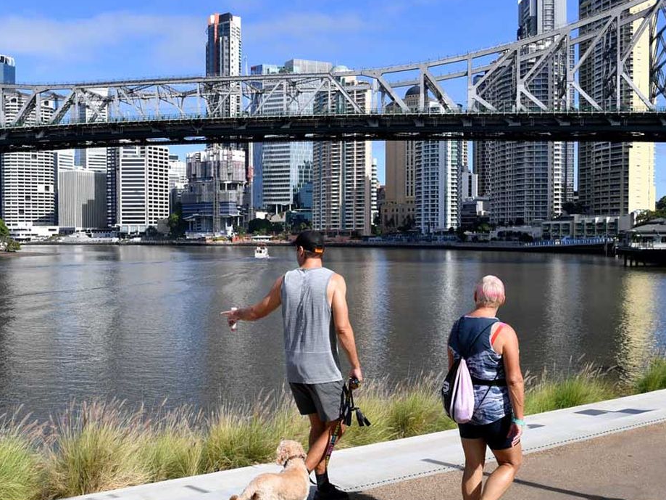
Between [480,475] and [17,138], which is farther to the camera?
[17,138]

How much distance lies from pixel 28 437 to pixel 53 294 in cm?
3420

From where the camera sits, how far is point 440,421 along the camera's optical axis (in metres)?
10.7

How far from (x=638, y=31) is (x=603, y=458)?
72721 mm

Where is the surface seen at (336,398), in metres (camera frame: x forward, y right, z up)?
(6.43, 0.03, -1.17)

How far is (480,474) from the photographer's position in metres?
5.87

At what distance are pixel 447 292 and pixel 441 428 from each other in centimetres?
3704

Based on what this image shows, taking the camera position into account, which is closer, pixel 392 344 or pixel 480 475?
pixel 480 475

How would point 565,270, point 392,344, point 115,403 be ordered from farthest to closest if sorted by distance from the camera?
point 565,270 → point 392,344 → point 115,403

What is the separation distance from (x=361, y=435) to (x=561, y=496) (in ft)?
10.9

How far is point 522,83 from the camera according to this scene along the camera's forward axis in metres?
74.1

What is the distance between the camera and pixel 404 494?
6.71 metres

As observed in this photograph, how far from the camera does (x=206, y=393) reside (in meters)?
17.6

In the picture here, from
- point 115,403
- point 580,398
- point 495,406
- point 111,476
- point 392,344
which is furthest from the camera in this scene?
point 392,344

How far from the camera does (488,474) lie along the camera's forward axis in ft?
24.4

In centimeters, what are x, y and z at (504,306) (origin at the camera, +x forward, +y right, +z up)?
(3707, 768, -254)

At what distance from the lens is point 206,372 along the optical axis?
2025cm

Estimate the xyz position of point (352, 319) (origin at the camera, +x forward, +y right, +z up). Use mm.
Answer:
(31897, 750, -2715)

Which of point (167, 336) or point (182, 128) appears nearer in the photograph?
point (167, 336)

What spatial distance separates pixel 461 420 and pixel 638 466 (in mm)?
2761

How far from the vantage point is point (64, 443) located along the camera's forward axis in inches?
330

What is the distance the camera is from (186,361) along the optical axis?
21899 millimetres

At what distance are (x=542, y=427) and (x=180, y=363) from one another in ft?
46.1
